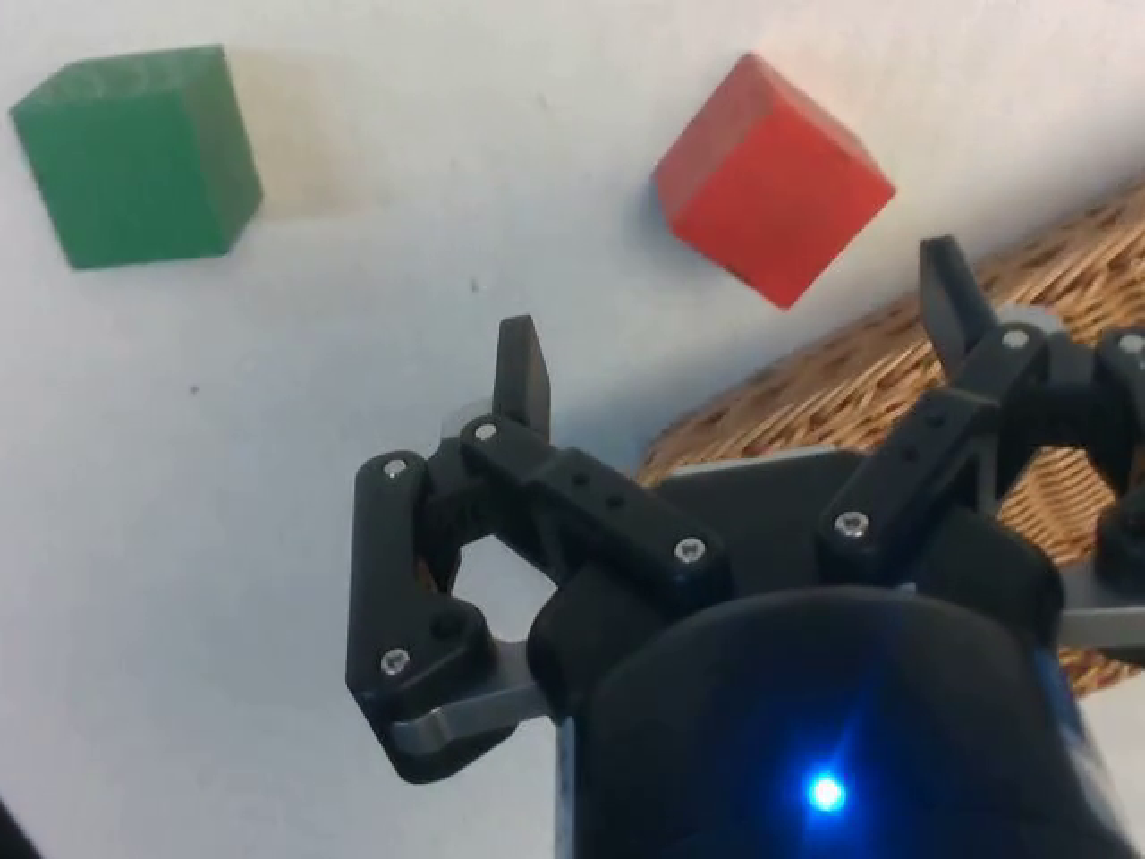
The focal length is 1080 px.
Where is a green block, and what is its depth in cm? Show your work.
Pixel: (136, 147)
Edges: (40, 187), (246, 132)
Size in the image = sqrt((246 - 40)^2 + (187 - 132)^2) = 213 px
Actual size: about 6.5 cm
Distance from the camera = focal length * actual size / size in the image = 1080 * 6.5 / 213 = 33.0 cm
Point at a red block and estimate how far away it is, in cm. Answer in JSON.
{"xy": [770, 187], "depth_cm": 31.5}
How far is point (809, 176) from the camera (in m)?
0.31
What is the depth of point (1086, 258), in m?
0.32
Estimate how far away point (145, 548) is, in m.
0.45
